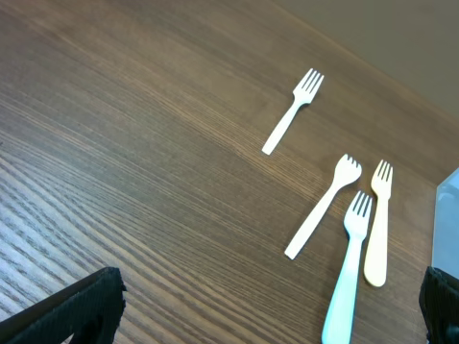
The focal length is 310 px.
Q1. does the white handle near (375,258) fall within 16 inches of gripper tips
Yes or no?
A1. Yes

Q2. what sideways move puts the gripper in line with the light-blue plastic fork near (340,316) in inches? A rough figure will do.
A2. right 2

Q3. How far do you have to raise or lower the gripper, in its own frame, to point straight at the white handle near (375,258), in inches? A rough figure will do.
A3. down 5

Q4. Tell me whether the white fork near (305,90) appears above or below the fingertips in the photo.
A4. Above

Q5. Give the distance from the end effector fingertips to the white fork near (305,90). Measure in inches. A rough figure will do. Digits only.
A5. 14

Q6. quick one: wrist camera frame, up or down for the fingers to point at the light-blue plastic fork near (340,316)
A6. down

